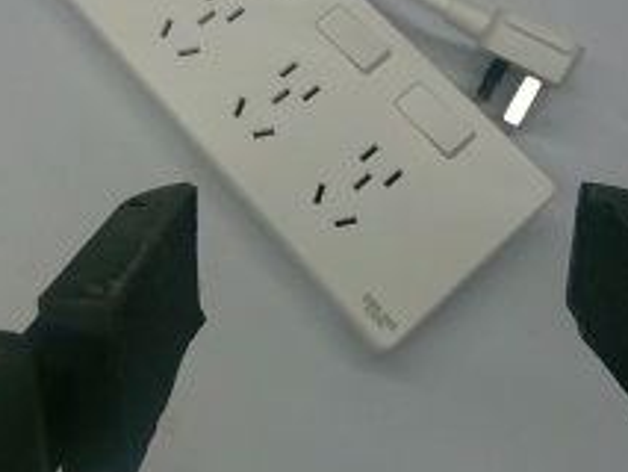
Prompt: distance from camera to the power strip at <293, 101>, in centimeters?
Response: 23.3 cm

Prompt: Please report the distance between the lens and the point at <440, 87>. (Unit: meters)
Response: 0.233 m

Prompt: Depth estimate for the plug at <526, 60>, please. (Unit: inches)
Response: 8.9 in

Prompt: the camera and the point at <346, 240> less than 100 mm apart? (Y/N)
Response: N

